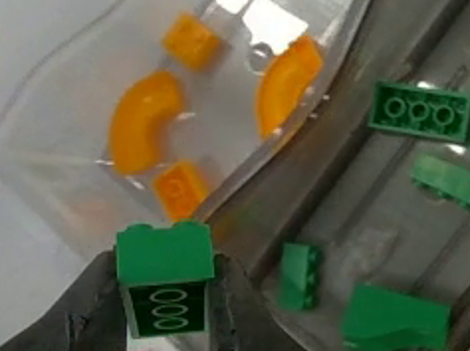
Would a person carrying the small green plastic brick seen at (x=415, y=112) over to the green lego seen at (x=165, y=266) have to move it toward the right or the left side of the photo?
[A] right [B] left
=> [B] left
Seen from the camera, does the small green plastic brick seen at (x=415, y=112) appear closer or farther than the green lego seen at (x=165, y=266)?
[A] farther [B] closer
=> [A] farther
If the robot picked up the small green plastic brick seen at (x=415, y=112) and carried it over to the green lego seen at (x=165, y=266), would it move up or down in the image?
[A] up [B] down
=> [B] down
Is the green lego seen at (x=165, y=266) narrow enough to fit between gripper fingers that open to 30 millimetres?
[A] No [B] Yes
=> [B] Yes
